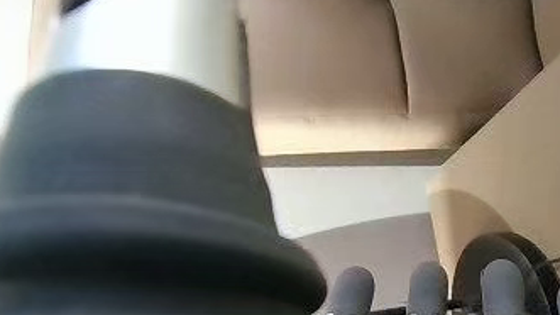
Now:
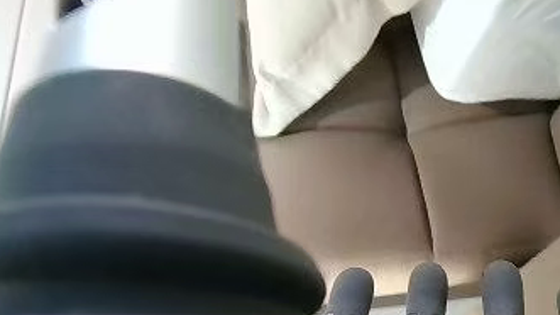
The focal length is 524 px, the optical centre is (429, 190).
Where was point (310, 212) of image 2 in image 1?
[290, 61]
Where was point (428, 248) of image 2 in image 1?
[404, 107]
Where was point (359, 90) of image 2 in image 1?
out of view
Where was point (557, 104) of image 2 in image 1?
out of view
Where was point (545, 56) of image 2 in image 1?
out of view
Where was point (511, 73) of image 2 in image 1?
out of view
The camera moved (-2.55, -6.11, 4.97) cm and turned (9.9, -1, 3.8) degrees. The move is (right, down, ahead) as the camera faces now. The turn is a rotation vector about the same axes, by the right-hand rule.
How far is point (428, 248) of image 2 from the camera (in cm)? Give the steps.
In image 1: (404, 107)
Lens distortion: small
Without the rotation = (404, 107) rotated by (-9.9, 1, -3.8) degrees = (411, 200)
Disparity in y = 200 - 248 = -48 px
Pixels from centre = 200 - 190 = 10 px
Depth = (focal length × move down - pixels from centre × move ahead) / disparity = (524 × (-6.11) - 10 × 4.97) / (-48) = (-3201.64 - 49.7) / (-48) = -3251.34 / (-48) = 67.7 cm
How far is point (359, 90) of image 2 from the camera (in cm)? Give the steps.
In image 1: out of view, so can't triangulate
Estimated depth ≈ 74.3 cm
